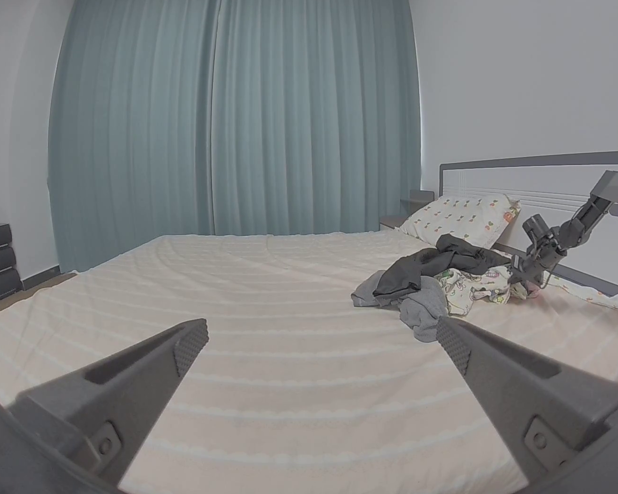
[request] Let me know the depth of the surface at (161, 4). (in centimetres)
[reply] about 123.6 cm
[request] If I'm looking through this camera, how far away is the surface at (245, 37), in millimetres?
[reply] about 1430 mm
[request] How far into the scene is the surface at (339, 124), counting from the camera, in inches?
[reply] about 67.1 in
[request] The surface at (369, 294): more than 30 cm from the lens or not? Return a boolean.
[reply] true
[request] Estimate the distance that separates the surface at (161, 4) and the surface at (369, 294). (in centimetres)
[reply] about 263.4 cm
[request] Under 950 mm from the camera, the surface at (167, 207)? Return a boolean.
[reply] false
